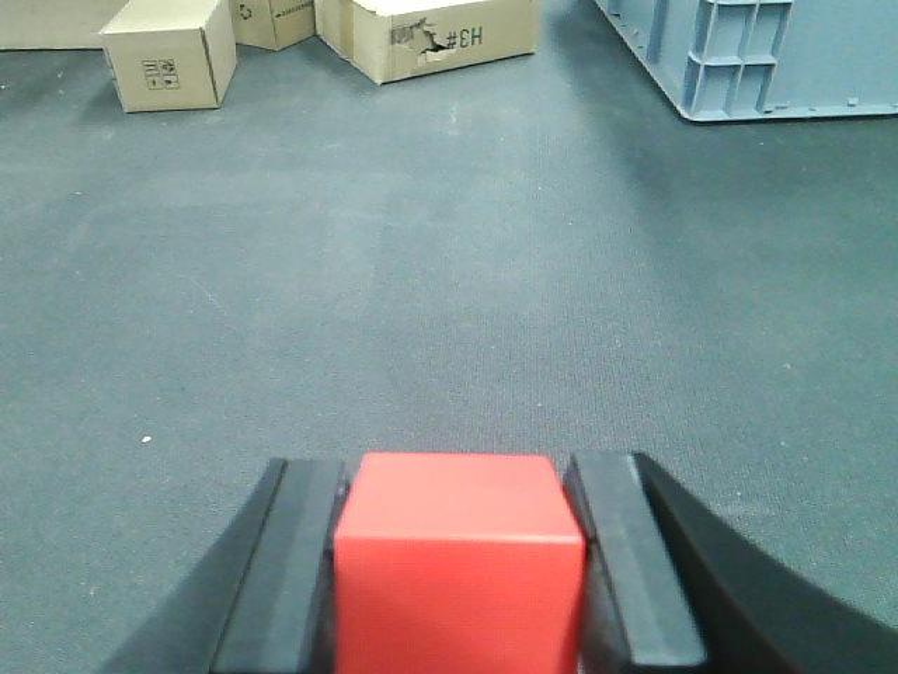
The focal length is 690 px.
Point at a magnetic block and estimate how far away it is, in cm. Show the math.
Position in the image: (459, 548)
Endpoints: (336, 563), (582, 563)
Size in the image = 582 - 336 = 246 px
Physical size ~ 3.2 cm
Depth = focal length * physical size / size in the image = 690 * 3.2 / 246 = 9.0 cm
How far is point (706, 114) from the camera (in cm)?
75.5
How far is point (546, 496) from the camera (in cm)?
10.5
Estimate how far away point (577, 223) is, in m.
0.624
